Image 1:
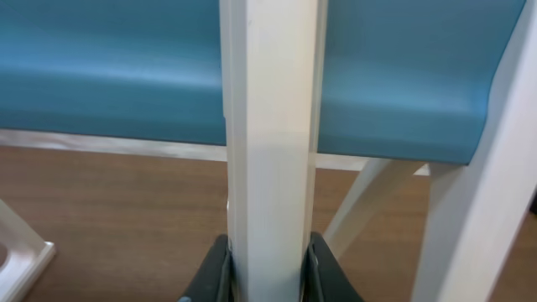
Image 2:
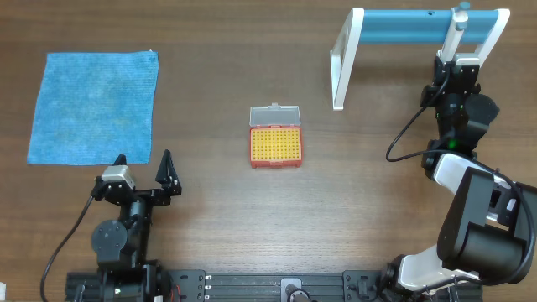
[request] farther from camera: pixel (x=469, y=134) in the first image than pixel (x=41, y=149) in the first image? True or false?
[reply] False
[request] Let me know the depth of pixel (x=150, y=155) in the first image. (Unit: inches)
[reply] 17.1 in
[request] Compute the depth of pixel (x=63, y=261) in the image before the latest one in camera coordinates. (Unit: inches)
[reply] 10.7 in
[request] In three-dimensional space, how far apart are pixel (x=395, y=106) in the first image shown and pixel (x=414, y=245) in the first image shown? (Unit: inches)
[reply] 13.2 in
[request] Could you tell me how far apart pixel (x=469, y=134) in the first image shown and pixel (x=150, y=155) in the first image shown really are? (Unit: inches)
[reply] 17.1 in
